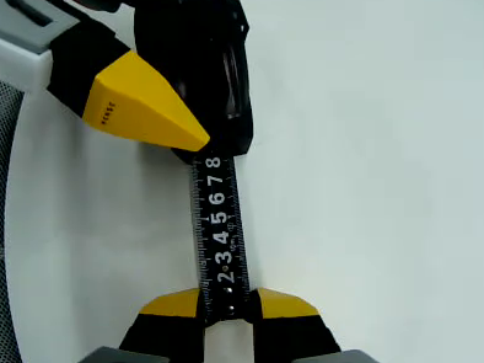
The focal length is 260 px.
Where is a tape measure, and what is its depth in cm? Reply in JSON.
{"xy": [218, 227], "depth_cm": 12.1}
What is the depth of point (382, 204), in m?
0.14
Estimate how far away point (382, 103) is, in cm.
15.7
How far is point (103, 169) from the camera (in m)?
0.15
